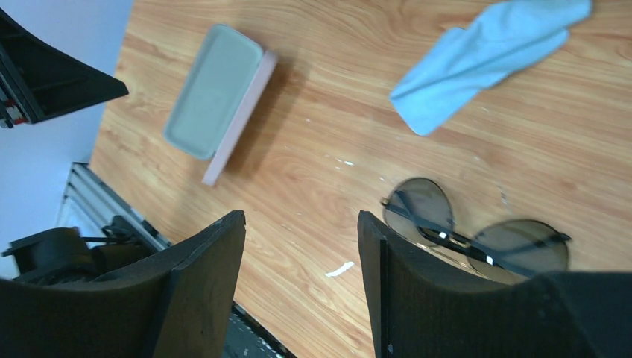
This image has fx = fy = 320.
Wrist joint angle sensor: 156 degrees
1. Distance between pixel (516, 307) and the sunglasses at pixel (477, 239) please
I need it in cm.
About 24.5 cm.
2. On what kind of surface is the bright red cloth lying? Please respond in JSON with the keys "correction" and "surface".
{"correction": "The cloth is light blue, not bright red.", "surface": "wood-grained"}
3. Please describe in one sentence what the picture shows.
The picture shows a wood-grained surface holding a pair of dark sunglasses, a light blue cloth and a grey-green, rounded rectangular object, with dark gripper fingers at the lower edge.
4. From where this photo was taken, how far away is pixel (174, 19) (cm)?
About 50.0 cm.
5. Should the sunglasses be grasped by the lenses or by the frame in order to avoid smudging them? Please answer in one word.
Frame
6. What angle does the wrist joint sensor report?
156 degrees
